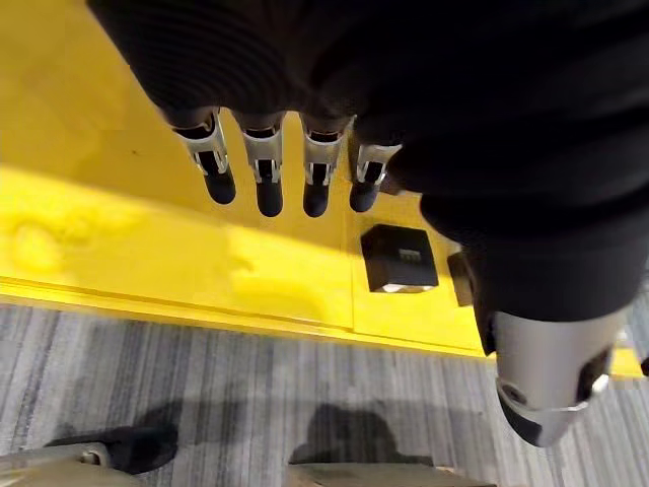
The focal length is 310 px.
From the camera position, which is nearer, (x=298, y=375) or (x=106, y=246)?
(x=106, y=246)

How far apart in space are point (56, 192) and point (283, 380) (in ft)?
1.46

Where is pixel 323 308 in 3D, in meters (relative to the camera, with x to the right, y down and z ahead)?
(-0.010, 0.076, 0.426)

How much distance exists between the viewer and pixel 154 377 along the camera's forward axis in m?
0.49

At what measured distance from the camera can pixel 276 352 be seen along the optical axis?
593 mm

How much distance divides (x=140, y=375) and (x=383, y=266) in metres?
0.42

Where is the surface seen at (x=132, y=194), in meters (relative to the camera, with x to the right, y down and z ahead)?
(-0.234, -0.071, 0.362)

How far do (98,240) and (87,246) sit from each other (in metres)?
0.01

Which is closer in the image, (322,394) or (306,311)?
(306,311)

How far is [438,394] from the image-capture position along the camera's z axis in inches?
28.67

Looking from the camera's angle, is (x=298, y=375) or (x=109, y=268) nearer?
(x=109, y=268)

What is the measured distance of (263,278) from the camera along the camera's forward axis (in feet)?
1.31

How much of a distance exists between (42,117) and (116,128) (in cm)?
7.1

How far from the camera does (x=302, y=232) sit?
0.45 meters

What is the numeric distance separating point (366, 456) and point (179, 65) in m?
0.69

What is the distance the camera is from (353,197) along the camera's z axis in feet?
0.55

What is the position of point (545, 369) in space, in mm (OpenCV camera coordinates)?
(58, 31, 83)

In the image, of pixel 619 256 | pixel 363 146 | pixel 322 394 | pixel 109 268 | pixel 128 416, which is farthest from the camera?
pixel 322 394

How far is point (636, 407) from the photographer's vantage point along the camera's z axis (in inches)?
41.96

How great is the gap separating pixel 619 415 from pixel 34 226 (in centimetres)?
154.7

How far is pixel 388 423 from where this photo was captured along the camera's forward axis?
2.110 feet

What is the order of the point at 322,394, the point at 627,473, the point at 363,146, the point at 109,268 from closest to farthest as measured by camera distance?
the point at 363,146 → the point at 109,268 → the point at 322,394 → the point at 627,473

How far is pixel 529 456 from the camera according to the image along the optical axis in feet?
2.58
